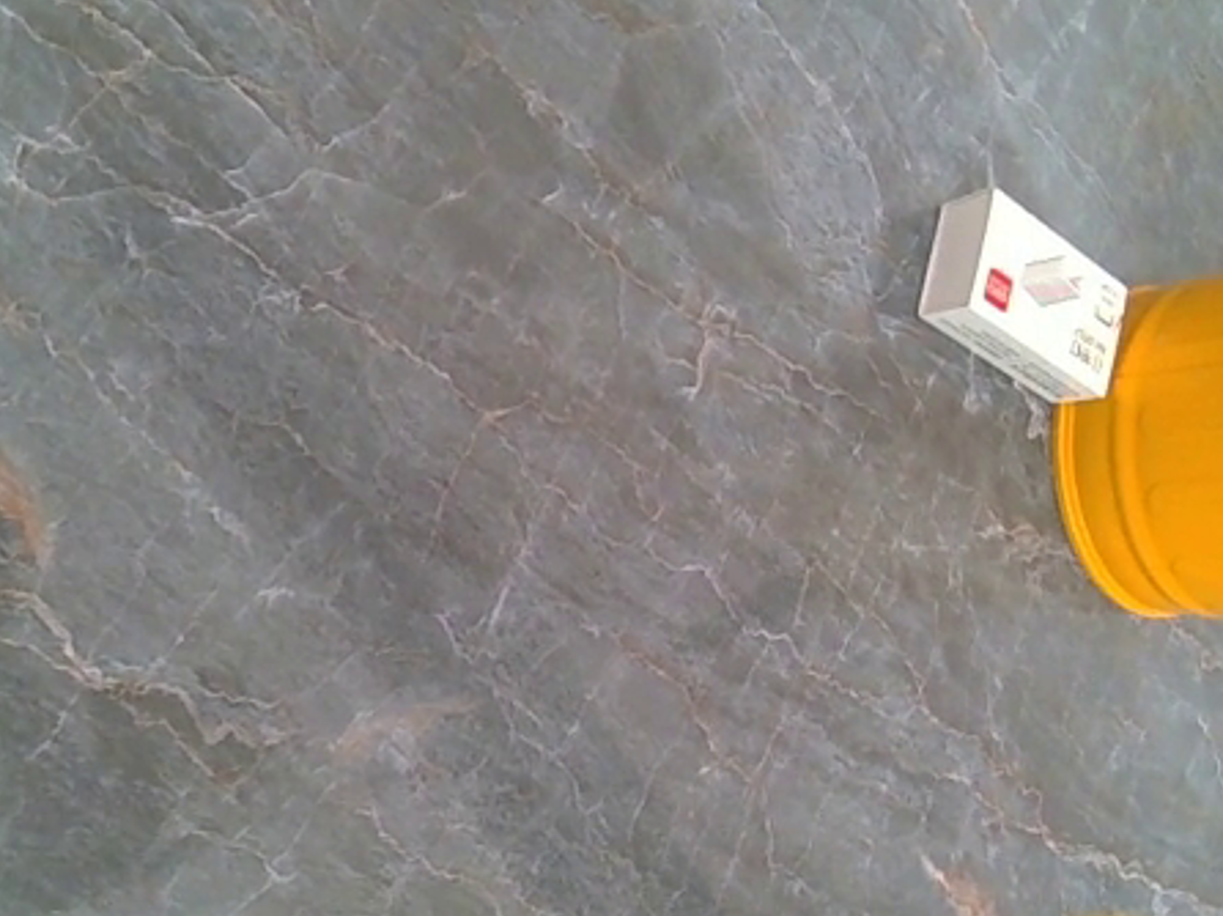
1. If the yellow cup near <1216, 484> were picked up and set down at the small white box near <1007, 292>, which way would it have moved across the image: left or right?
left
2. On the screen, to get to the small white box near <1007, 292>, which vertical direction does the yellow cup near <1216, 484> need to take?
up
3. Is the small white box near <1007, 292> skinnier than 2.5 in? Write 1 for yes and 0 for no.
1
